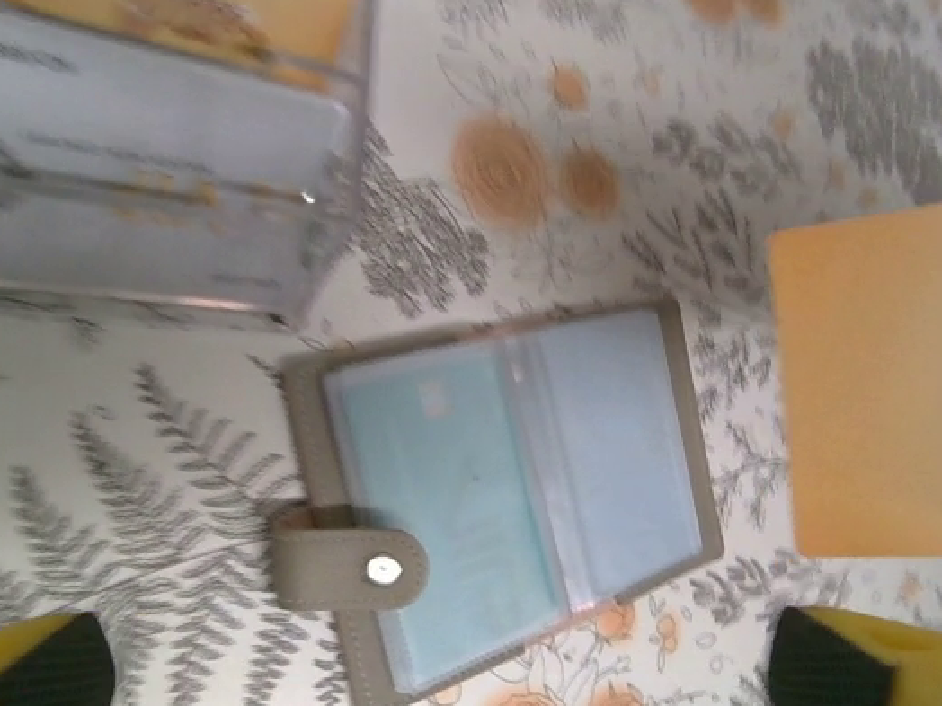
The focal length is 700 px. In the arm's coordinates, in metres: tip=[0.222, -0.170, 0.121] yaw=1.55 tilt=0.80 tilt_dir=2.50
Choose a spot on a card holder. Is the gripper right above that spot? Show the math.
Card holder: at (529, 457)
Going straight down, the gripper lands at: (228, 581)
Offset right in the picture ≈ 0.093 m
Offset up in the picture ≈ 0.034 m
Picture right, in the arm's axes = (cos(yaw), sin(yaw)) = (cos(1.55), sin(1.55)) = (0.021, 1.000)
Picture up, in the arm's axes = (-sin(yaw), cos(yaw)) = (-1.000, 0.021)
Move = offset right × picture right + offset up × picture up = 0.093 × (0.021, 1.000) + 0.034 × (-1.000, 0.021) = (-0.032, 0.094) m
Goal = tip + move = (0.222, -0.170) + (-0.032, 0.094) = (0.190, -0.076) m
Length of the move = √((-0.032)² + 0.094²) = 0.099 m
Lined up (within 0.02 m)? 0.099 ≥ 0.02, so no
